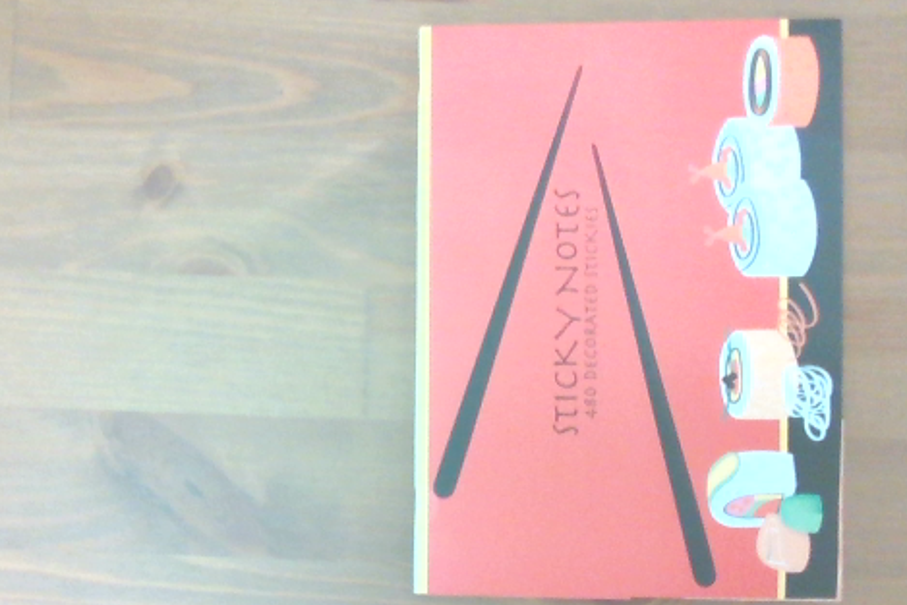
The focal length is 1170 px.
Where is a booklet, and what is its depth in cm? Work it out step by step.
Pixel: (621, 308)
Opposite edges: (628, 22), (628, 598)
Apparent size = 598 - 22 = 576 px
Actual size: about 17.8 cm
Depth = focal length * actual size / apparent size = 1170 * 17.8 / 576 = 36.2 cm
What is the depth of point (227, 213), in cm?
37.3
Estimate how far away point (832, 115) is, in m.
0.360
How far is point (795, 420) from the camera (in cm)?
35.8
